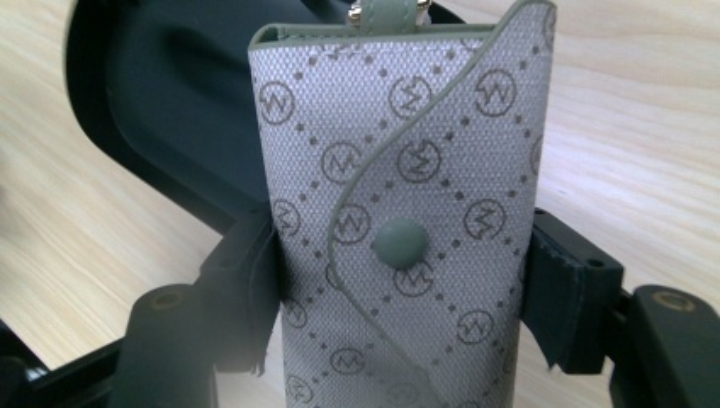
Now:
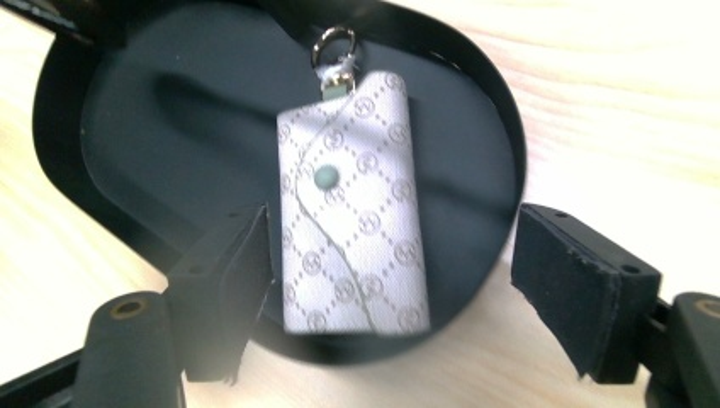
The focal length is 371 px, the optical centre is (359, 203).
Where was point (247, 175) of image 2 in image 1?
hidden
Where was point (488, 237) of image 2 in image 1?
hidden
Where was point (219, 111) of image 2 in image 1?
[243, 76]
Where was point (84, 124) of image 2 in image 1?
[110, 85]
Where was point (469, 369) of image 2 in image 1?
hidden
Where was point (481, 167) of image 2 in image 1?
hidden
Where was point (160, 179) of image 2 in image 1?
[192, 139]
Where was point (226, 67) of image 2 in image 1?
[247, 32]
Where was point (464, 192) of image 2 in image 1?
hidden
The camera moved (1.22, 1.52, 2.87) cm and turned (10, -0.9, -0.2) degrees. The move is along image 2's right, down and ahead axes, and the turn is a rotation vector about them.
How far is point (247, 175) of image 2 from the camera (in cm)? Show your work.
In image 1: hidden, so can't triangulate
Estimated depth: about 19.8 cm
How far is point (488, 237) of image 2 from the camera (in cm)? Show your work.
In image 1: hidden, so can't triangulate
Estimated depth: about 15.2 cm
